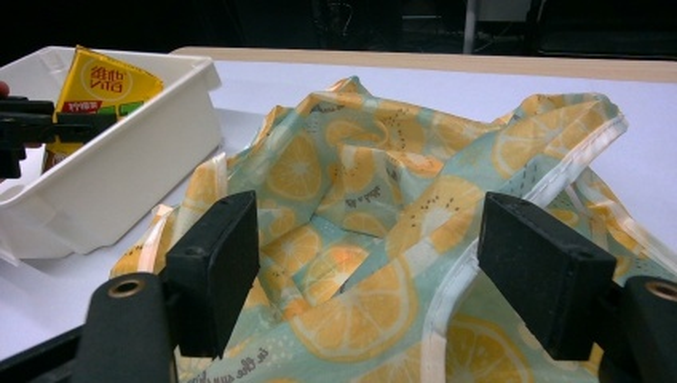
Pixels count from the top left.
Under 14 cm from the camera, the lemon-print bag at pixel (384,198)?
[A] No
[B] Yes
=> [A] No
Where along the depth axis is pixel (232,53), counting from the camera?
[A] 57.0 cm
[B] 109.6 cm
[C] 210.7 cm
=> [A] 57.0 cm
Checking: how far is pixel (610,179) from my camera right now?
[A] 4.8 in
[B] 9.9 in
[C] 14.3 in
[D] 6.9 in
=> [B] 9.9 in
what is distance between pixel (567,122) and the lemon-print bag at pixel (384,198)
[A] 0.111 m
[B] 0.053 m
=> [A] 0.111 m
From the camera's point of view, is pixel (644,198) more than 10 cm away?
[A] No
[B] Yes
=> [B] Yes
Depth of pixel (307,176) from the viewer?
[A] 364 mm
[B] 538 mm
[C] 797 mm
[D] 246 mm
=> [D] 246 mm
